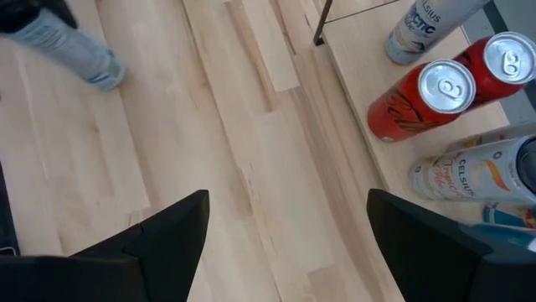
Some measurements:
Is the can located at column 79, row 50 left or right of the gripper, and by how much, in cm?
left by 23.7
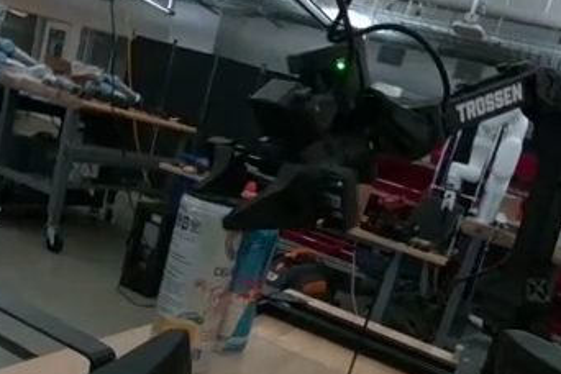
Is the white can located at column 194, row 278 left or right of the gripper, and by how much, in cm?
left by 10.4
